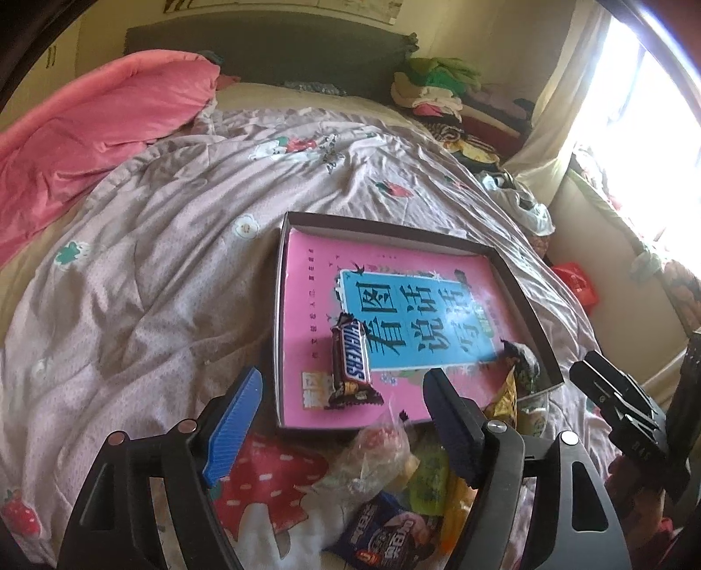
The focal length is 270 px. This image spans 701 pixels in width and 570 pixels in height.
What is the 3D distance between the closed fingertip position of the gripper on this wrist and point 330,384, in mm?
78

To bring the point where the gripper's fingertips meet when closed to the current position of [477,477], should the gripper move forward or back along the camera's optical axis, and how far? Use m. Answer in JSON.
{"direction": "back", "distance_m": 0.073}

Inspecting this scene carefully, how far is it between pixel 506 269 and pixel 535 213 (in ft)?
3.683

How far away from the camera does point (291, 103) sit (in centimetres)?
88.2

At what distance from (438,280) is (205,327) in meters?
0.259

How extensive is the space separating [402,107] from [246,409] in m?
1.857

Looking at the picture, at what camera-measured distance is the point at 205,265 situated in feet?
0.739

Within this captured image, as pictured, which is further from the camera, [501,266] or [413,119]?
[413,119]

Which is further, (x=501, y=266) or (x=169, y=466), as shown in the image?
(x=501, y=266)

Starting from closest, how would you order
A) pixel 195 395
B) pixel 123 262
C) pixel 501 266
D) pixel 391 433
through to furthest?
pixel 391 433 < pixel 195 395 < pixel 123 262 < pixel 501 266

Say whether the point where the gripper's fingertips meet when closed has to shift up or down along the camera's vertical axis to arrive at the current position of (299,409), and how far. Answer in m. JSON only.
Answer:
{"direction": "down", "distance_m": 0.044}

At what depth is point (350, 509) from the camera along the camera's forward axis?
0.143 meters

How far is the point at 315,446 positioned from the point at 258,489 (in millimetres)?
52

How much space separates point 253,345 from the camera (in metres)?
0.196

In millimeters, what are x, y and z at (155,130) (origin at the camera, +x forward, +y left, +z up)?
(418, 440, 394)

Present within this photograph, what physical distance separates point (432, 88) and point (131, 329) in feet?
5.910

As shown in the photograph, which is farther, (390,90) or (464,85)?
(390,90)

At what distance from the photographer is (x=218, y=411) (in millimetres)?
79

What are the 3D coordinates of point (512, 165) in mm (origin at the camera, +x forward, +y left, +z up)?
(1341, -1081, 872)

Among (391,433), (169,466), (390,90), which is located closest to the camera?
(169,466)

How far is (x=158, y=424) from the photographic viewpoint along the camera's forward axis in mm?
140

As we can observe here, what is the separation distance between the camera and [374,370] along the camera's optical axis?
0.720ft

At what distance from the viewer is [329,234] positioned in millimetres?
309

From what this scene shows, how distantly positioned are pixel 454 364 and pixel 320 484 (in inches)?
6.93

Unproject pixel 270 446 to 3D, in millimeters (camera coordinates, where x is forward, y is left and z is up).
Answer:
(152, 48, -95)

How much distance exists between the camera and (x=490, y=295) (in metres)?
0.323

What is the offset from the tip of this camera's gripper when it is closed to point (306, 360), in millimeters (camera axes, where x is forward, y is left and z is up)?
(79, 31, -13)
